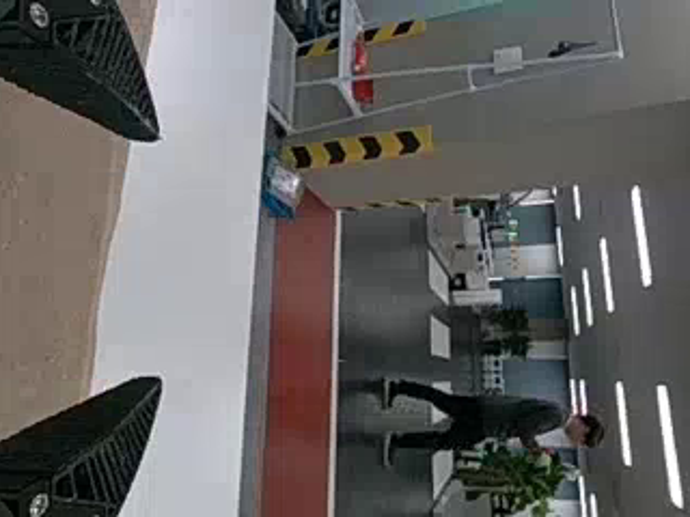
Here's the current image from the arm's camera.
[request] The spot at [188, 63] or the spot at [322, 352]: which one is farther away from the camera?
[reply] The spot at [322, 352]
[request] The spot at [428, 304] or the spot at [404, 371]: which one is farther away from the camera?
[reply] The spot at [428, 304]
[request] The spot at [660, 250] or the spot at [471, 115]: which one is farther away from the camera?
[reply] The spot at [660, 250]
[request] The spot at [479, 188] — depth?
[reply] 2.70 m
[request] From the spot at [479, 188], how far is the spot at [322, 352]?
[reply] 1.37 m
